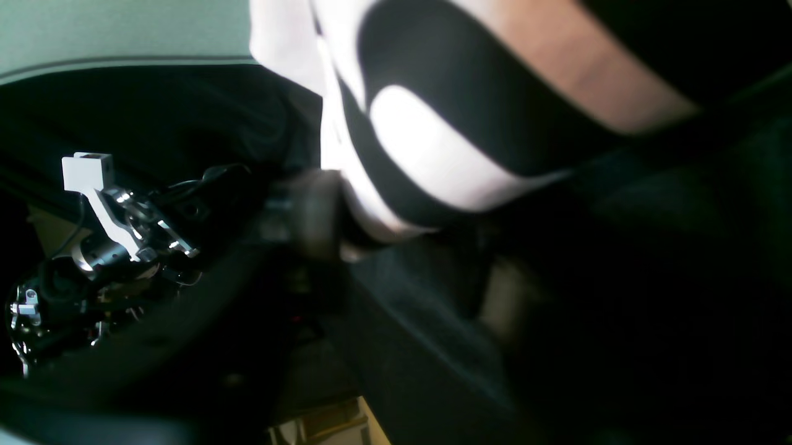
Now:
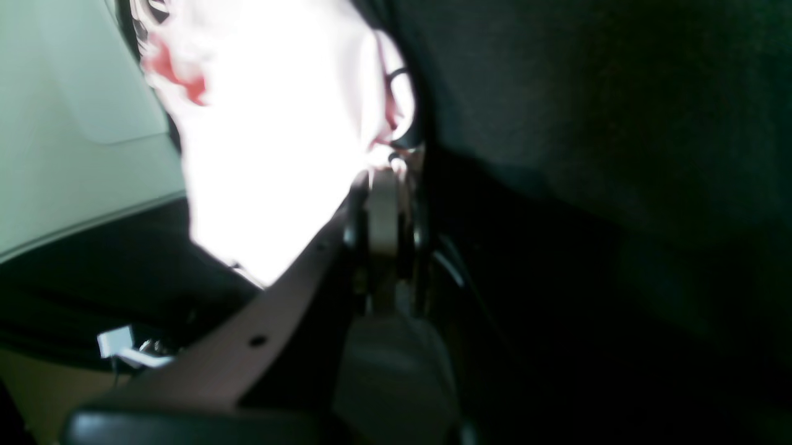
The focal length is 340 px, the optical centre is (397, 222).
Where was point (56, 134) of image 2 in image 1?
out of view
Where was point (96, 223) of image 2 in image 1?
[141, 72]
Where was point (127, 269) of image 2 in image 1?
[167, 140]
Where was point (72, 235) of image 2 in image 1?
[111, 78]
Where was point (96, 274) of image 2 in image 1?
[131, 135]
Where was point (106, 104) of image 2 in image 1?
out of view
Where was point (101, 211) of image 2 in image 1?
[150, 58]
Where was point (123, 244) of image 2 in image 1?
[168, 109]
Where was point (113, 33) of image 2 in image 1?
out of view
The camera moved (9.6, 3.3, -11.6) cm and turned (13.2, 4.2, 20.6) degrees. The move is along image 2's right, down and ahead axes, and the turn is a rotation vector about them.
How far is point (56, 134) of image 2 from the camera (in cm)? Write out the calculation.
Same point in image 1: out of view, so can't triangulate
Depth by eye ≈ 50.1 cm
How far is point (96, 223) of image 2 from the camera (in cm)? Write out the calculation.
Same point in image 1: (141, 72)
Lens distortion: small
Corrected for the turn = (141, 72) rotated by (-13.2, -4.2, -20.6) degrees = (88, 253)
Shift in y = 253 − 223 = 30 px
Pixels from centre = 253 − 222 = 31 px
Depth = (focal length × move down − pixels from centre × move ahead) ÷ shift = (340 × 3.3 − 31 × (-11.6)) ÷ 30 = (1122 − (-359.6)) ÷ 30 = 1481.6 ÷ 30 = 49.4 cm
